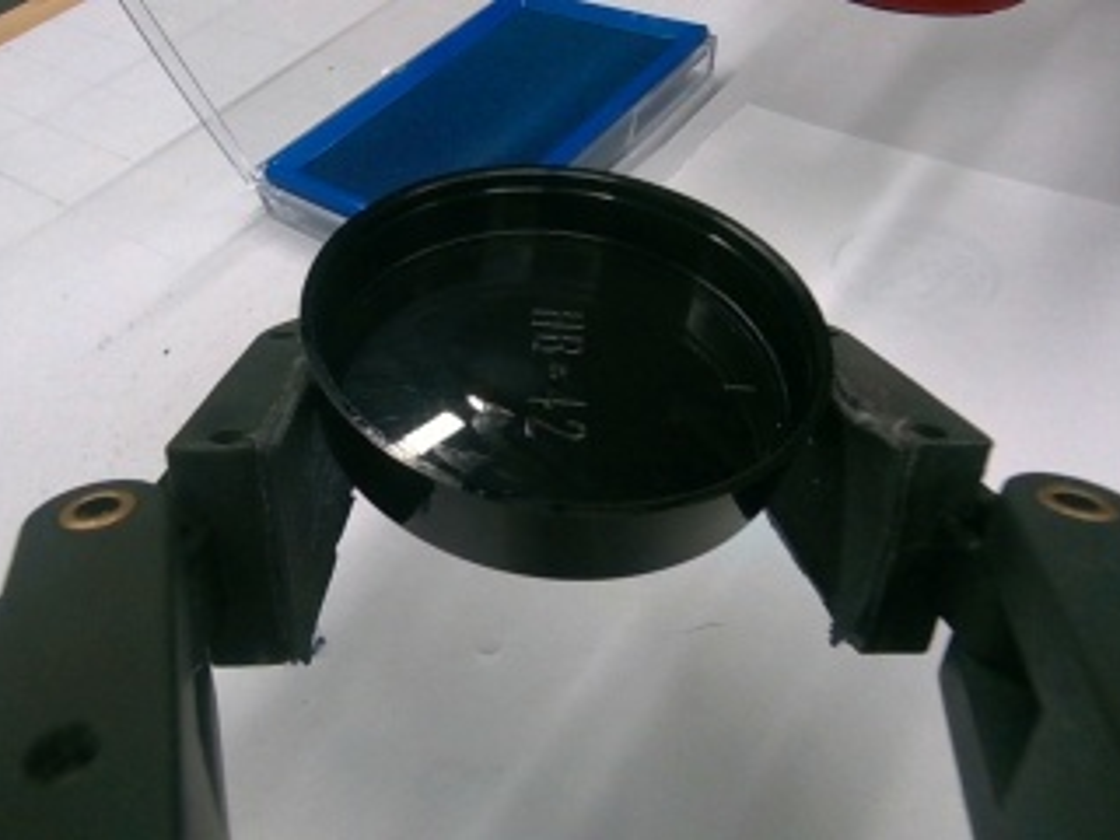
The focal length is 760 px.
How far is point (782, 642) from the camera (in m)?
0.143
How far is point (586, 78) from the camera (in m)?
0.249
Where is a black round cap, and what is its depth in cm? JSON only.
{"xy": [568, 376], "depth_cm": 10.8}
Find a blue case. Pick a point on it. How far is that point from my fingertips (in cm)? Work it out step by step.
Where the fingertips would meet: at (541, 387), depth ≈ 10.8 cm
Blue case: at (502, 89), depth ≈ 25.2 cm
Forward = object depth − fingertip depth = 25.2 − 10.8 = 14.4 cm
Right of the fingertips ≈ -0.7 cm
Down from the fingertips ≈ -10.6 cm
Distance = √(forward² + right² + down²) = √(14.4² + (-0.7)² + (-10.6)²) = 17.9 cm
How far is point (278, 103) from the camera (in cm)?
29.6
